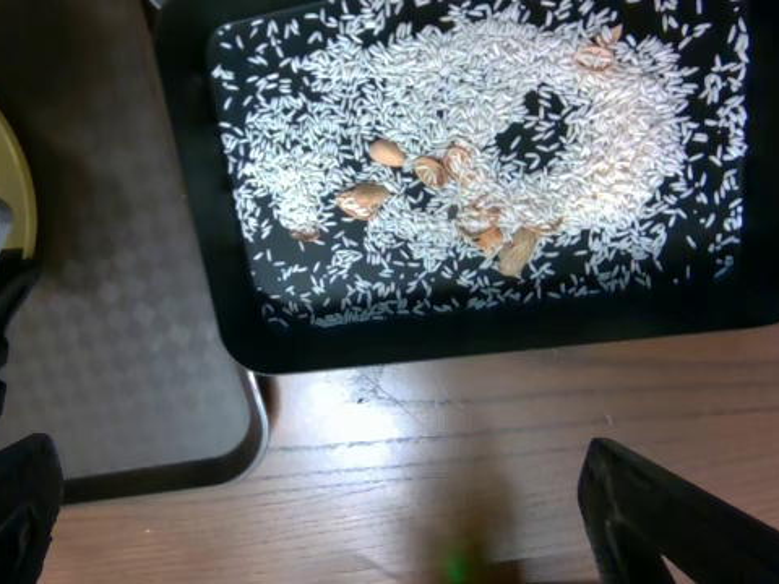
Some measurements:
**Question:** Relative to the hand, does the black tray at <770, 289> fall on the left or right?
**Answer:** Right, that's it.

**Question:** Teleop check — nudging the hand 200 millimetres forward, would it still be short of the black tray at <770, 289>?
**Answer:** Nope.

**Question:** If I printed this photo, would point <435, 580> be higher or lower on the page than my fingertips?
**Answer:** Point <435, 580> is lower in the photo.

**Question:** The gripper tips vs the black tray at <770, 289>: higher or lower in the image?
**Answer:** In the image, the gripper tips appear lower than the black tray at <770, 289>.

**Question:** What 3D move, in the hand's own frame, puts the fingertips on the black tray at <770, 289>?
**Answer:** Shift 216 millimetres right, 32 millimetres down and 155 millimetres forward.

